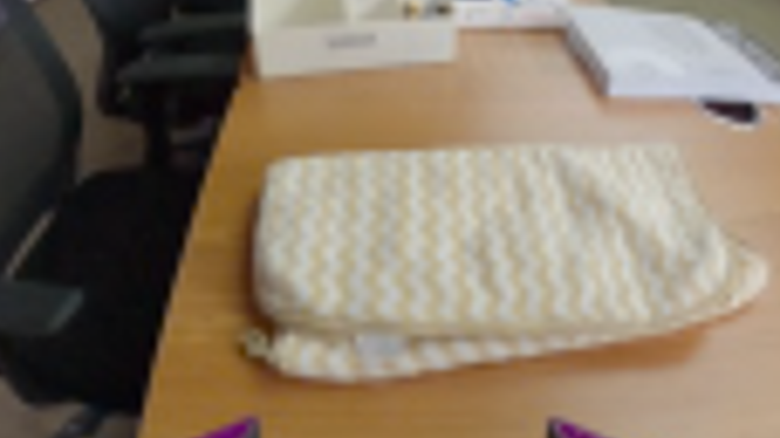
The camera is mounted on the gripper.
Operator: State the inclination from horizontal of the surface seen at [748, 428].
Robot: 0°.
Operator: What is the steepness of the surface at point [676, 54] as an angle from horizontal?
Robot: 1°.
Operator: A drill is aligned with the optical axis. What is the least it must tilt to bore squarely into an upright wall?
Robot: 41°.
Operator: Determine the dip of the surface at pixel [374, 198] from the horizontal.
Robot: 1°.
